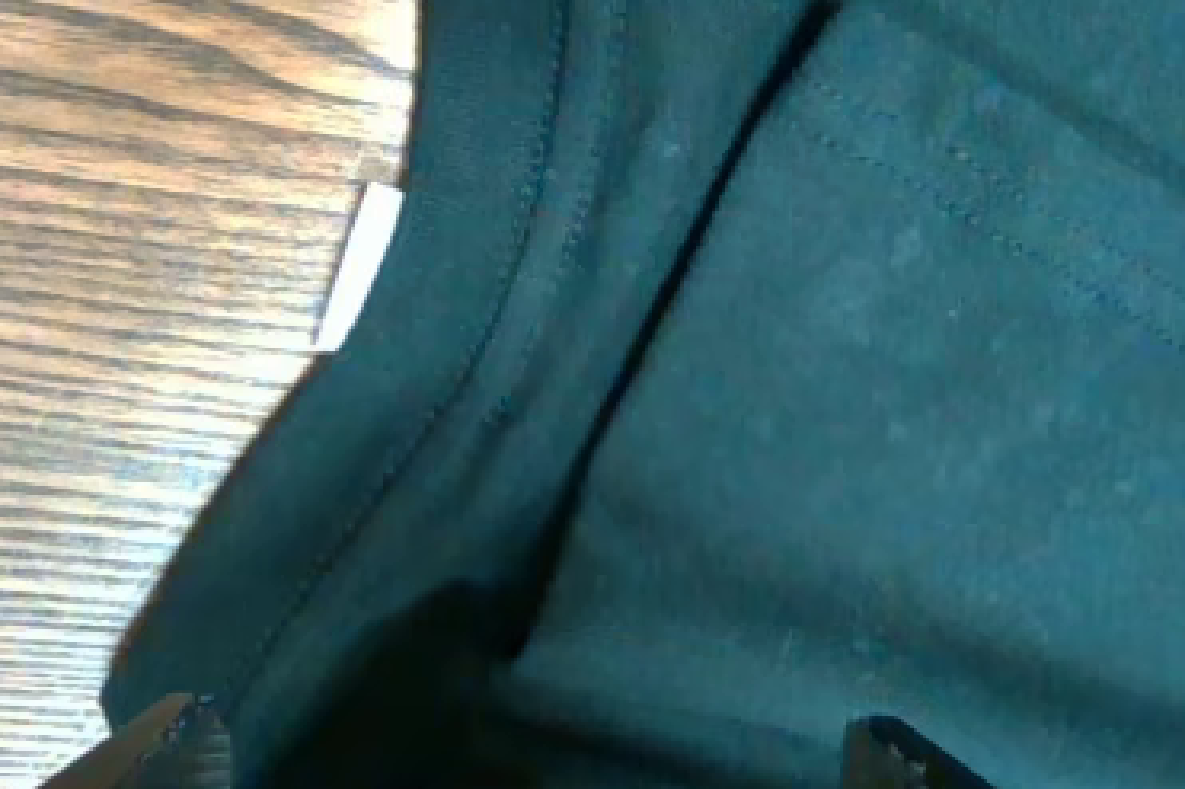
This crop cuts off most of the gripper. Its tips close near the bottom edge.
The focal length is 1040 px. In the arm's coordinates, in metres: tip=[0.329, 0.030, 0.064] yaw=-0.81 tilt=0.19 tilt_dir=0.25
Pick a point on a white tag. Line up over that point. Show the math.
White tag: pixel (378, 218)
Going straight down, the gripper lands at: (492, 469)
Gap right in the image: about -0.017 m
Gap up in the image: about 0.039 m
Image right, in the arm's axes = (cos(yaw), sin(yaw)) = (cos(-0.81), sin(-0.81)) = (0.689, -0.724)
Image up, in the arm's axes = (-sin(yaw), cos(yaw)) = (0.724, 0.689)
Move = gap right * image right + gap up * image up = -0.017 * (0.689, -0.724) + 0.039 * (0.724, 0.689) = (0.017, 0.039) m
Target = tip + move = (0.329, 0.030) + (0.017, 0.039) = (0.346, 0.069) m
Distance to move = sqrt(0.017^2 + 0.039^2) = 0.043 m
Lined up to begin with (within 0.02 m)? 0.043 >= 0.02, so no
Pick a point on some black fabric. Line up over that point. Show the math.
Black fabric: pixel (943, 368)
Going straight down, the gripper lands at: (492, 469)
Gap right in the image: about 0.072 m
Gap up in the image: about 0.015 m
Image right, in the arm's axes = (cos(yaw), sin(yaw)) = (cos(-0.81), sin(-0.81)) = (0.689, -0.724)
Image up, in the arm's axes = (-sin(yaw), cos(yaw)) = (0.724, 0.689)
Move = gap right * image right + gap up * image up = 0.072 * (0.689, -0.724) + 0.015 * (0.724, 0.689) = (0.060, -0.042) m
Target = tip + move = (0.329, 0.030) + (0.060, -0.042) = (0.389, -0.012) m
Distance to move = sqrt(0.060^2 + (-0.042)^2) = 0.073 m
Lined up to begin with (within 0.02 m)? 0.073 >= 0.02, so no
